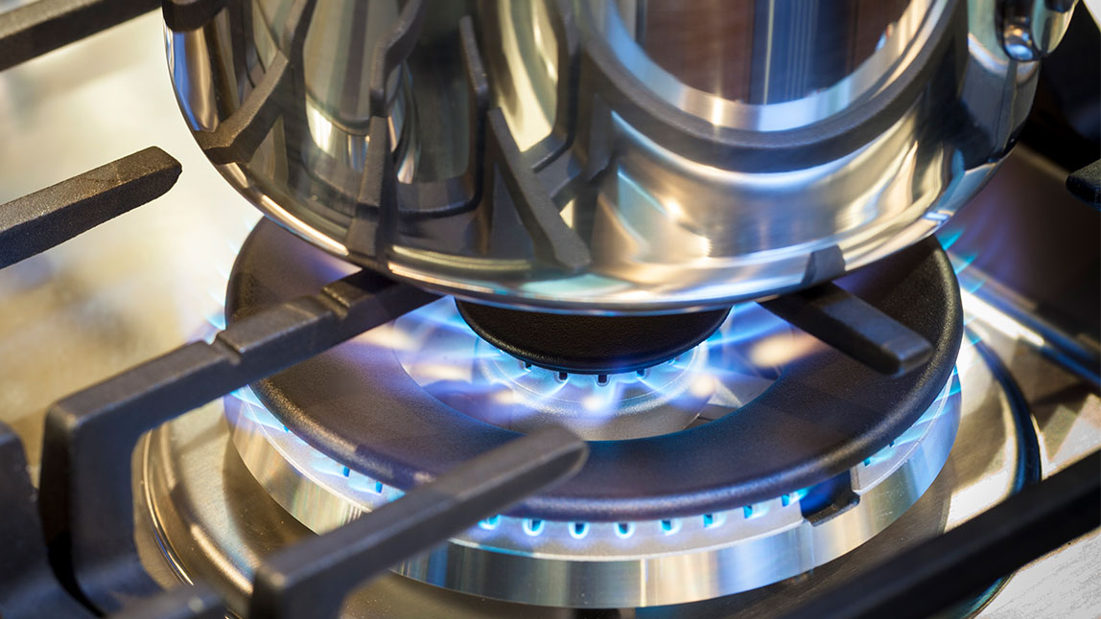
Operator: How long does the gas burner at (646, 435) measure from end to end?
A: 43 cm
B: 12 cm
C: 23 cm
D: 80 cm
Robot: B
